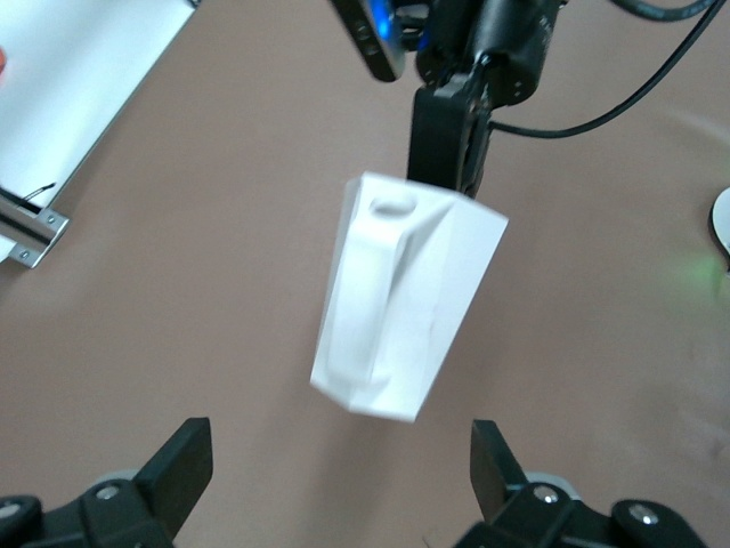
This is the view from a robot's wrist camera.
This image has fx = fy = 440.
[request] Which has the larger distance to the camera, the surface at <639, 356> or the spot @ <400, 300>?
[reply] Of the surface at <639, 356> and the spot @ <400, 300>, the one sitting further away is the surface at <639, 356>.
[request] What's the camera's distance to the surface at <419, 138>?
[reply] Judging by eye, the surface at <419, 138> is 27 centimeters from the camera.
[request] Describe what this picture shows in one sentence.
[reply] A white, angular object with a handle-like part is at the end of a black robot arm, above a plain brownish surface, with dark gripper fingers at the bottom of the view.
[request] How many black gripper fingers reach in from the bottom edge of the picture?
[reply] Two black gripper fingers reach in from the bottom edge.
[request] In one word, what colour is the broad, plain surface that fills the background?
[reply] Brown
